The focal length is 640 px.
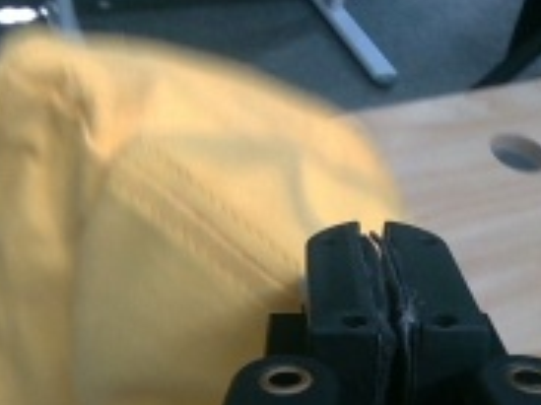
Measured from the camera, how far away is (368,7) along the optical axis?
2.04 metres

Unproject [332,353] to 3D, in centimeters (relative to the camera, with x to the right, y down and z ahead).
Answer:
(0.8, 1.9, 7.8)

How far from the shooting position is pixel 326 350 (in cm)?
7.8

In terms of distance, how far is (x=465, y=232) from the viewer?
1.465 feet

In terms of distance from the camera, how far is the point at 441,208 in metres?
0.46

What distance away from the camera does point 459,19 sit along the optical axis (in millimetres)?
2057

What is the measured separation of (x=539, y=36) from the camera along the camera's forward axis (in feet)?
4.93

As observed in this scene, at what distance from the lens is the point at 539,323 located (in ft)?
1.29

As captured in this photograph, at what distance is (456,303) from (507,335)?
1.080ft

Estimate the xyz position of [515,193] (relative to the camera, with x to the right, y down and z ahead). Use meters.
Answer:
(0.190, -0.007, 0.486)

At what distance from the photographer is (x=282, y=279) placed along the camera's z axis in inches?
4.62

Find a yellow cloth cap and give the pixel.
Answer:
(158, 258)

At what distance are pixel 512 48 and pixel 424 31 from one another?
1.400ft
